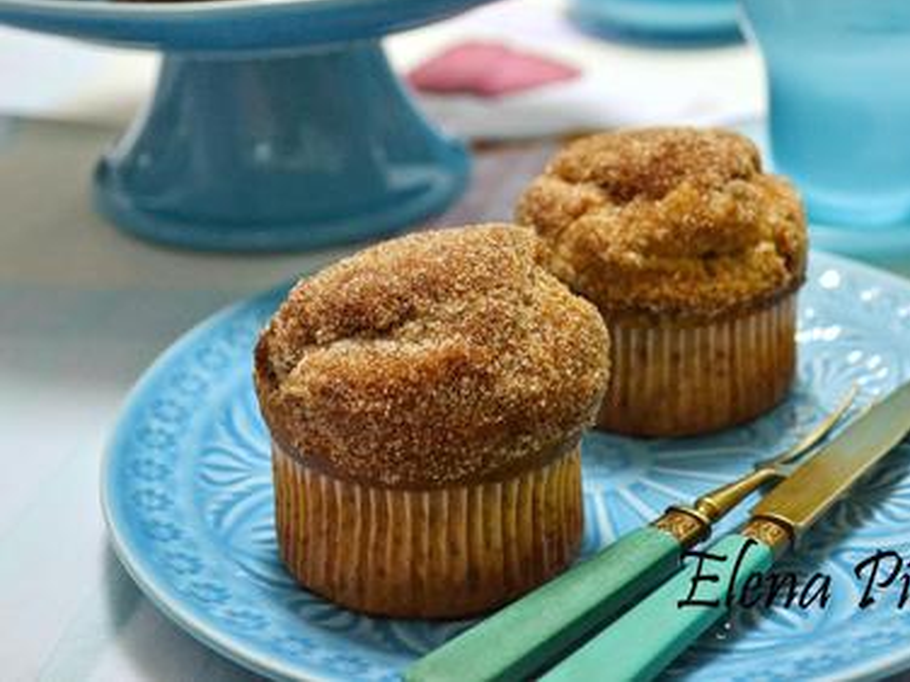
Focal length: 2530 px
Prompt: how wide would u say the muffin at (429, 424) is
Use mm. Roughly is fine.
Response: roughly 71 millimetres

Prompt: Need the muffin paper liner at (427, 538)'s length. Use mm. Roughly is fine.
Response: I'd say 66 millimetres.

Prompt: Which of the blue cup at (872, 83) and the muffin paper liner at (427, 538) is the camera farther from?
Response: The blue cup.

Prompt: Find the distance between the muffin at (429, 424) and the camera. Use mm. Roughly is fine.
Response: Roughly 539 millimetres from the viewpoint.

